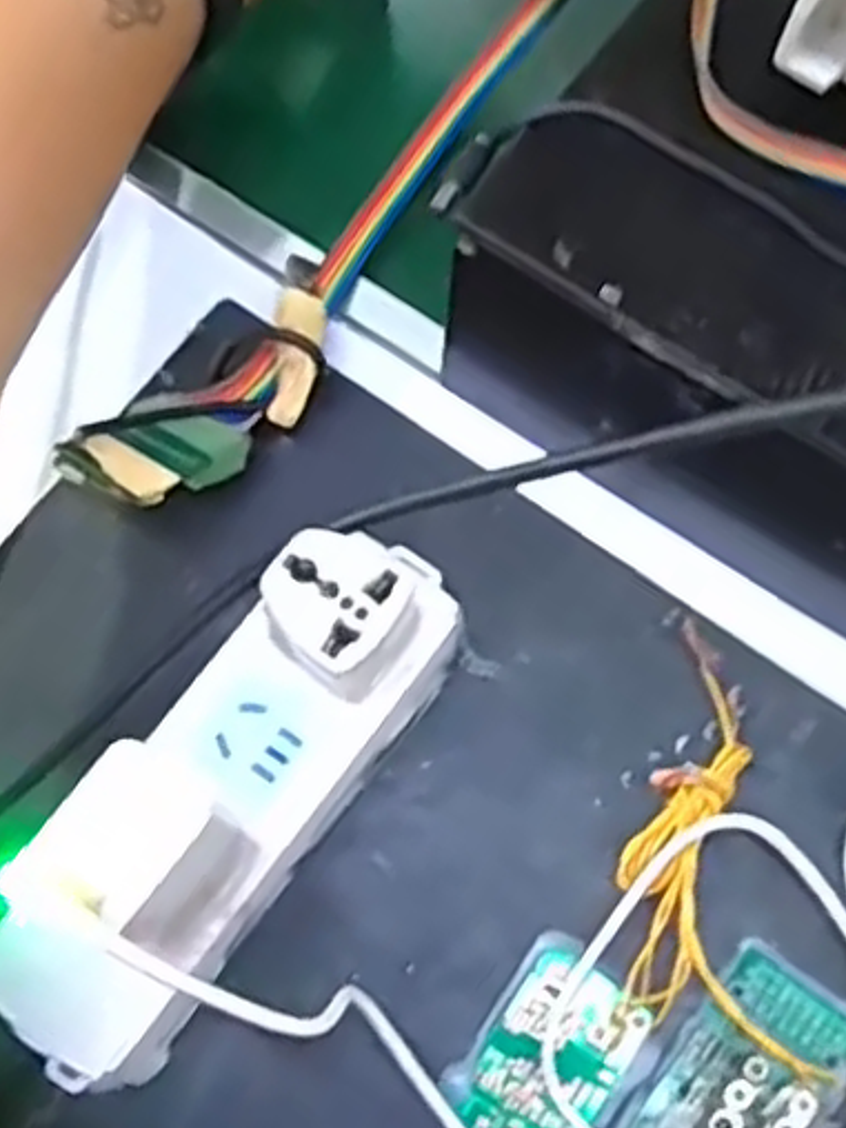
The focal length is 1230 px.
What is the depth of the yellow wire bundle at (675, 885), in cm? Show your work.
Opposite edges: (684, 619), (796, 1080)
Real size ≈ 14.3 cm
Size in pixels = √((796 − 684)² + (1080 − 619)²) = 474 px
Distance = focal length × real size / size in pixels = 1230 × 14.3 / 474 = 37.1 cm
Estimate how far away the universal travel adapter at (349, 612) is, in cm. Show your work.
Opposite edges: (276, 557), (395, 647)
Real size ≈ 4.3 cm
Size in pixels = √((395 − 276)² + (647 − 557)²) = 149 px
Distance = focal length × real size / size in pixels = 1230 × 4.3 / 149 = 35.5 cm
